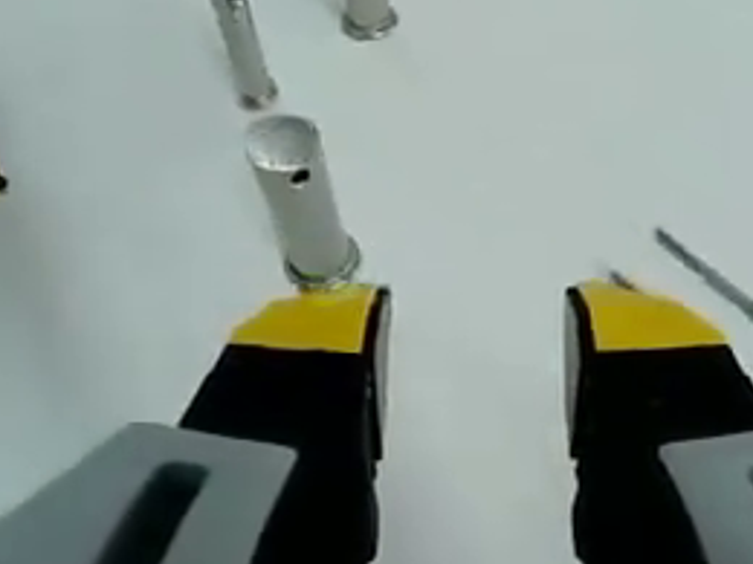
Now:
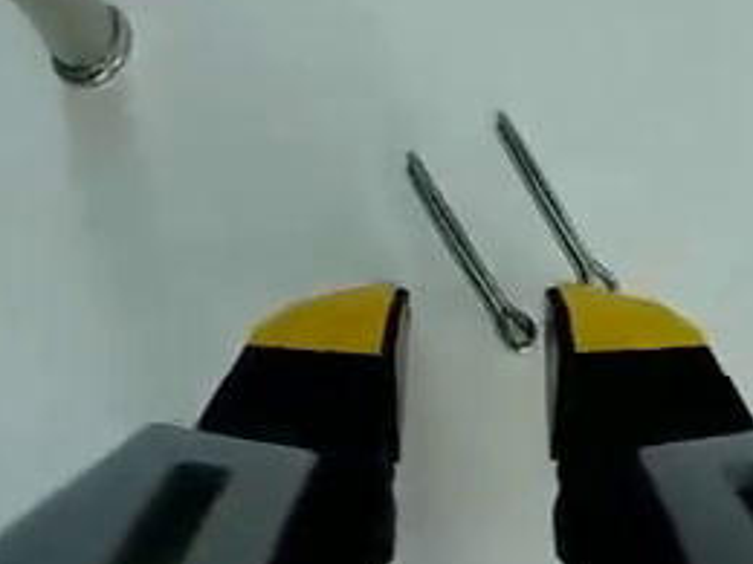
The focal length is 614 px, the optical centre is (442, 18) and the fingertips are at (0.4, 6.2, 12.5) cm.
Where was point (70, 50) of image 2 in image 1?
[318, 266]
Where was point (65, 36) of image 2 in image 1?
[315, 255]
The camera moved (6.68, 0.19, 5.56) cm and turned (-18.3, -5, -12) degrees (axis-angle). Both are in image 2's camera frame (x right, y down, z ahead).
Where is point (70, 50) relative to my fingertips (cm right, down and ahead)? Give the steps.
In image 1: (318, 266)
Lens distortion: too large to triangulate
Estimated depth ≈ 13.9 cm
Right of the camera ≈ -9.7 cm
Down from the camera ≈ 0.8 cm
From the fingertips = (right, down, depth) - fingertips = (-9.7, 0.8, 13.9) - (0.4, 6.2, 12.5) = (-10.1, -5.4, 1.4) cm
Between the fingers? no
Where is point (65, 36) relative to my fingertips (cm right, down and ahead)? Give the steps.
In image 1: (315, 255)
Lens distortion: too large to triangulate
Estimated depth ≈ 13.4 cm
Right of the camera ≈ -9.5 cm
Down from the camera ≈ 0.4 cm
From the fingertips = (right, down, depth) - fingertips = (-9.5, 0.4, 13.4) - (0.4, 6.2, 12.5) = (-9.9, -5.8, 0.9) cm
Between the fingers? no
